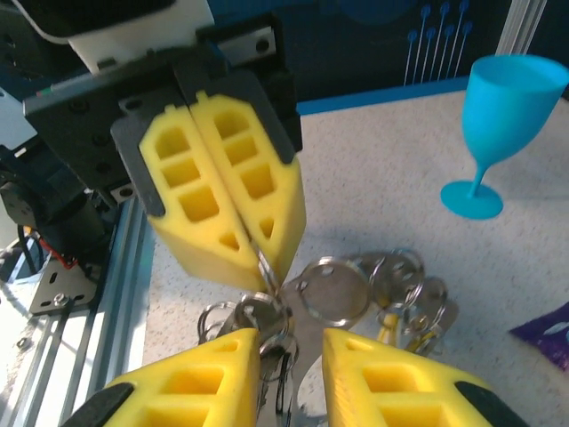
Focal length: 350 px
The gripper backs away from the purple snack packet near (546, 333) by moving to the left.
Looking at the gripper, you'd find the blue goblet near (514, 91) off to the right in this shot.
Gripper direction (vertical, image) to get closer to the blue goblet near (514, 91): up.
